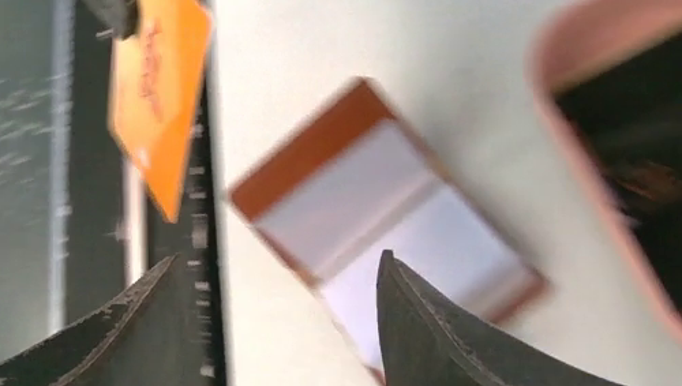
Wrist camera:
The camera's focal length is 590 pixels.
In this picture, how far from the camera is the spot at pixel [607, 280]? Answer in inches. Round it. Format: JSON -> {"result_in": 12}
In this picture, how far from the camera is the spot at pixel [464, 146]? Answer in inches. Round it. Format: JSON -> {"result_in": 14}
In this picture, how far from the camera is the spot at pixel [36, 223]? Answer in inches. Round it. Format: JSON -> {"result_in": 17}
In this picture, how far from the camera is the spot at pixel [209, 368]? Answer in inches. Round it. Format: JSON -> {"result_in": 14}
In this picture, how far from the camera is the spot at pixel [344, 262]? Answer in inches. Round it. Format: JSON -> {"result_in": 13}
